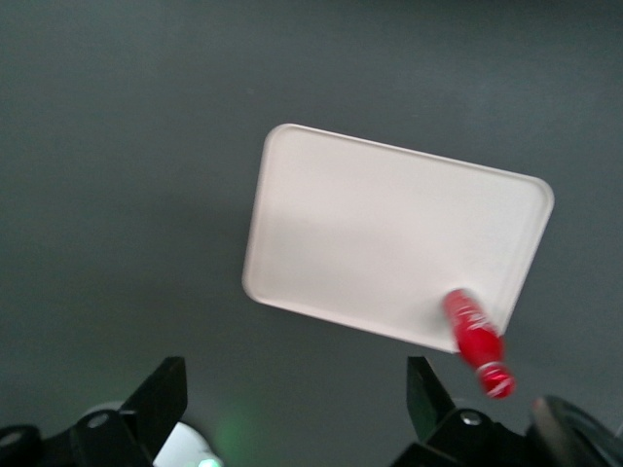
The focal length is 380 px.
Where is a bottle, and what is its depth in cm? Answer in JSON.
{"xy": [479, 341], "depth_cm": 39.9}
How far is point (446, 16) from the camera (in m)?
0.439
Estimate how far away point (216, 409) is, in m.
0.632
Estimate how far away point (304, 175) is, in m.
0.509
